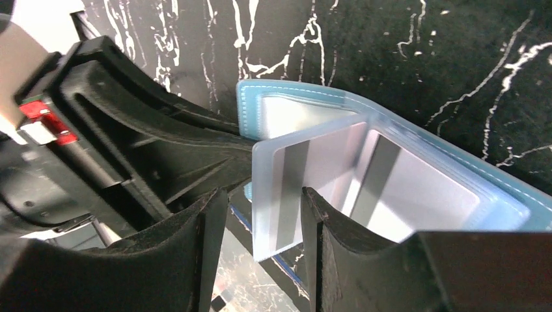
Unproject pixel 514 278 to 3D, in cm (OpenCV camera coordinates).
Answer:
(2.6, 1.3, 3.0)

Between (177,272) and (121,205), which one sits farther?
(121,205)

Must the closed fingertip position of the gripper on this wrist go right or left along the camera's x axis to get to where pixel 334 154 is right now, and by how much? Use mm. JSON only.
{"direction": "right", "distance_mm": 36}

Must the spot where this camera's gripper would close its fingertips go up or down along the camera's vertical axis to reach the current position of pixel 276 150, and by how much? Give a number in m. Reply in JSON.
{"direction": "up", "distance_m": 0.021}

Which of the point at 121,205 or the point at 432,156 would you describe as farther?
the point at 121,205

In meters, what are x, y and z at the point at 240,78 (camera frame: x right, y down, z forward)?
(-0.027, -0.061, 0.214)

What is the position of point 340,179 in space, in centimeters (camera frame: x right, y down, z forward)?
(3.4, 1.1, 14.9)

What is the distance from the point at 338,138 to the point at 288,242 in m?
0.08

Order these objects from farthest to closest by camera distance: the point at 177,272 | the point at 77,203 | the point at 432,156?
1. the point at 77,203
2. the point at 432,156
3. the point at 177,272

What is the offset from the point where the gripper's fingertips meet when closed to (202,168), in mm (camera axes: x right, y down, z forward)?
(-36, -12, 18)

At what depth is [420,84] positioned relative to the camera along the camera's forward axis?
0.12 m

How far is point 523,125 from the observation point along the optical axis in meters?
0.10

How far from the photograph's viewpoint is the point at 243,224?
1.121ft

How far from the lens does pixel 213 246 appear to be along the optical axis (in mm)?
118

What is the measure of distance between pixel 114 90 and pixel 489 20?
0.15 meters

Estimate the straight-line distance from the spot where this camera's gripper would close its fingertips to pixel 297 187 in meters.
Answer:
0.02

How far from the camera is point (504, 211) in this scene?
106mm

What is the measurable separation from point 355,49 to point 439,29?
0.04 m

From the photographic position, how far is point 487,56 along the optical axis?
10.0cm

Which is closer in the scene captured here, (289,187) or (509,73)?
(509,73)

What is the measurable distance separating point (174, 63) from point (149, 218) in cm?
18.2

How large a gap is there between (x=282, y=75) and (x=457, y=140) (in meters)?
0.10

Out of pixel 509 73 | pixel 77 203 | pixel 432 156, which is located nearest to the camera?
pixel 509 73

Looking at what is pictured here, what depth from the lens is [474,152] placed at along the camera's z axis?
11.7 cm

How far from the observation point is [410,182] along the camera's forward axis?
128mm

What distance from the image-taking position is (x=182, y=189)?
16.3 cm

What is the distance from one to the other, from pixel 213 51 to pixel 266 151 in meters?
0.13
